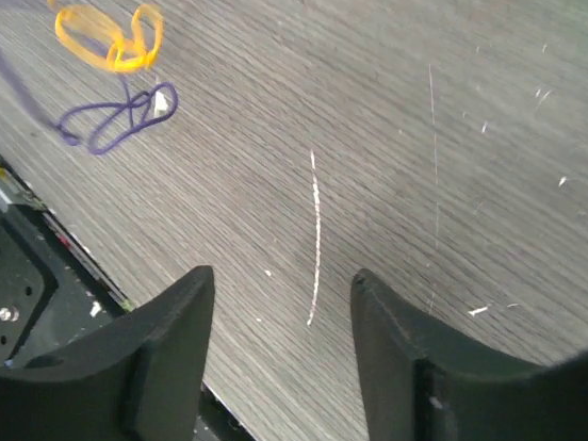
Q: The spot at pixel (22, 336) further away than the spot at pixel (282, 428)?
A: Yes.
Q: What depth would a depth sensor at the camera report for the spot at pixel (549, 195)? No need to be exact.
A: 0.17 m.
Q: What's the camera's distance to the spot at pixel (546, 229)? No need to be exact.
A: 0.17 m.
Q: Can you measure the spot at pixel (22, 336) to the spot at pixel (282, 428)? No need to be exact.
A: 0.18 m.
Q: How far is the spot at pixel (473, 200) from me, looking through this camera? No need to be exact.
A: 0.18 m.
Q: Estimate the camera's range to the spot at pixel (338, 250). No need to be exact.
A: 0.21 m.
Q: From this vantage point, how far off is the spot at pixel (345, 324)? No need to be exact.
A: 0.20 m.
